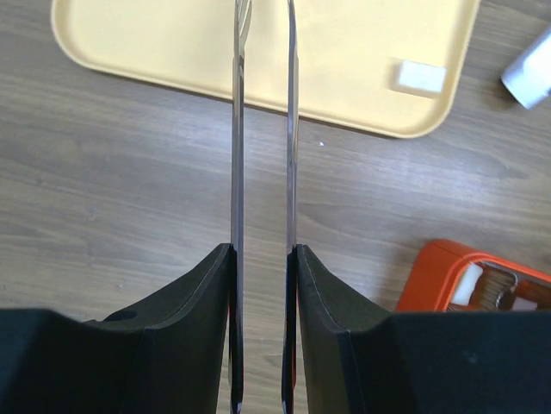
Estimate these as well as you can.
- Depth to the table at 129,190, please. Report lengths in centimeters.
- Close to 27.6 centimeters.
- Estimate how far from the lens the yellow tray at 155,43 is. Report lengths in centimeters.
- The yellow tray at 155,43 sits about 26.0 centimeters away.
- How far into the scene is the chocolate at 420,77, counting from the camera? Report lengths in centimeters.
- Its depth is about 25.0 centimeters.
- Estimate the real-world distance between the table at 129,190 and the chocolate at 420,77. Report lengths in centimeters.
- That's roughly 24.4 centimeters.
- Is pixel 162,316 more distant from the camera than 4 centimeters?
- Yes.
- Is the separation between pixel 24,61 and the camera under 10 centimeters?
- No.
